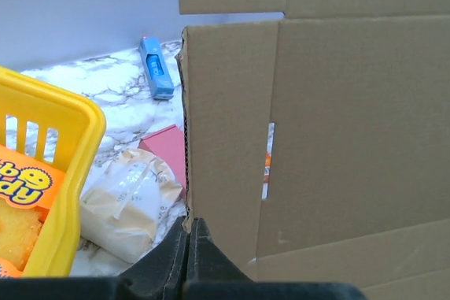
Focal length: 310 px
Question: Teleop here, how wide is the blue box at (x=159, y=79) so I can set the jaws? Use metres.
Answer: Roughly 0.043 m

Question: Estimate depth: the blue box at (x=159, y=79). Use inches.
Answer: Roughly 24.0 in

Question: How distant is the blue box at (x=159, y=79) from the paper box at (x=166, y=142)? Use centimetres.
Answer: Roughly 15.9 cm

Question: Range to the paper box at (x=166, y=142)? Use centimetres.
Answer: Roughly 53.2 cm

